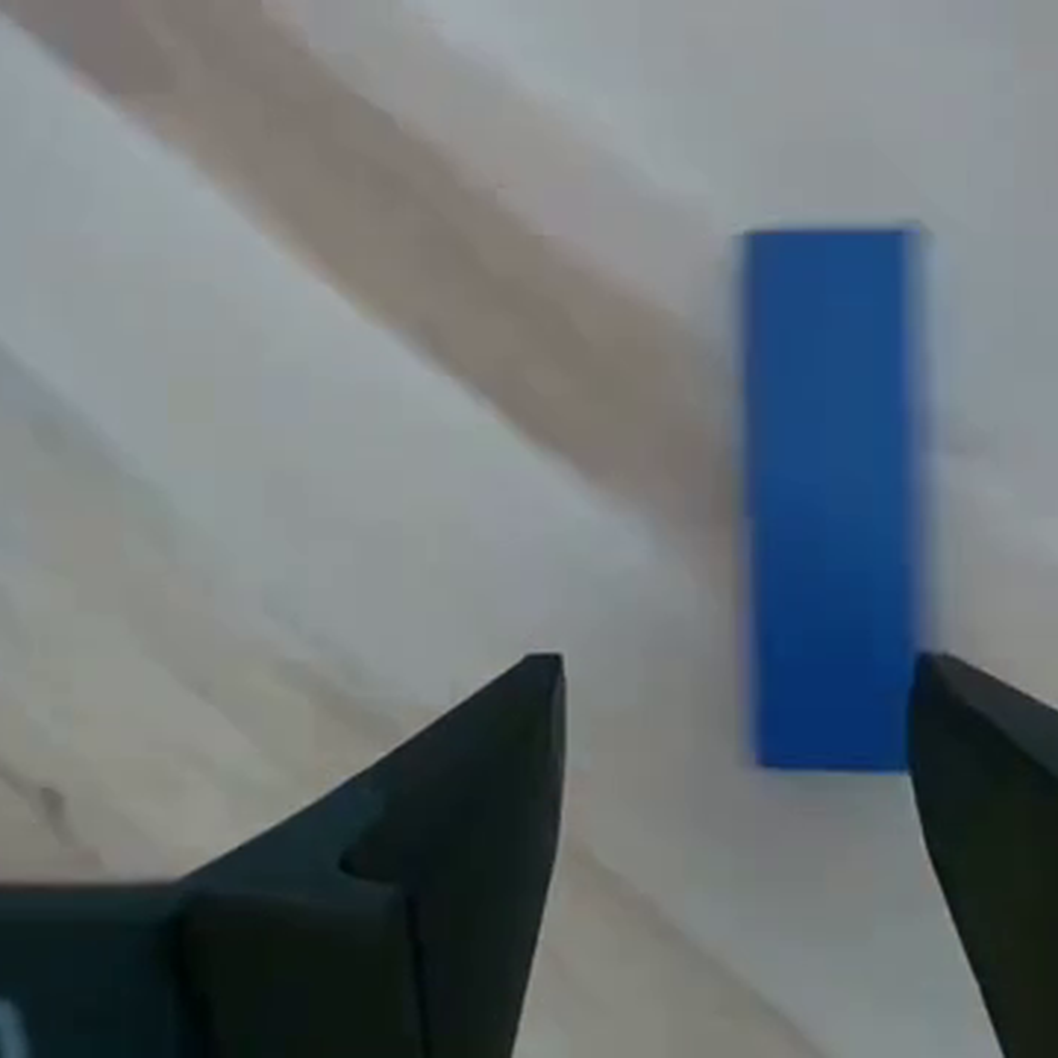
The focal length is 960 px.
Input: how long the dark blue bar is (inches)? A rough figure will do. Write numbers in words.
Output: Three inches.
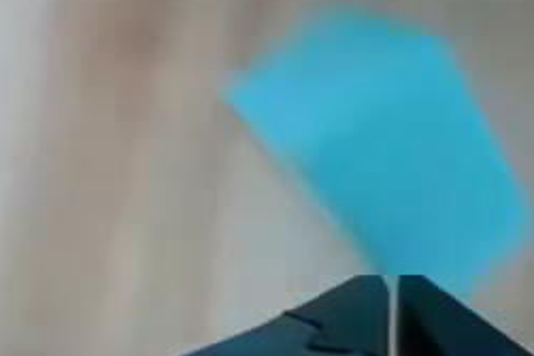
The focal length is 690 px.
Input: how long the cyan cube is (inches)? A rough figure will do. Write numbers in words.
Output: Two inches.
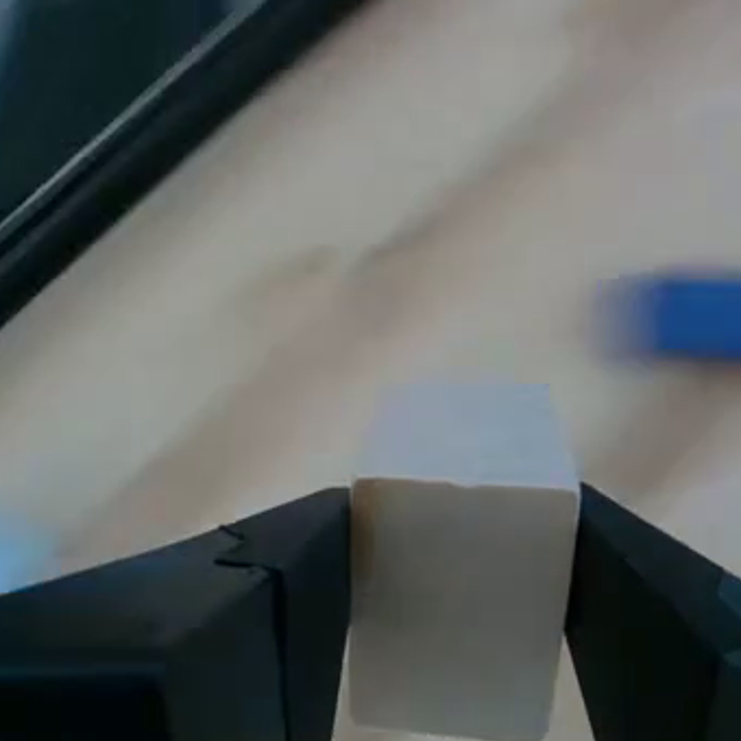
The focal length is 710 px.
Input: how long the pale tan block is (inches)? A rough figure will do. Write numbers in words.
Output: Two inches.
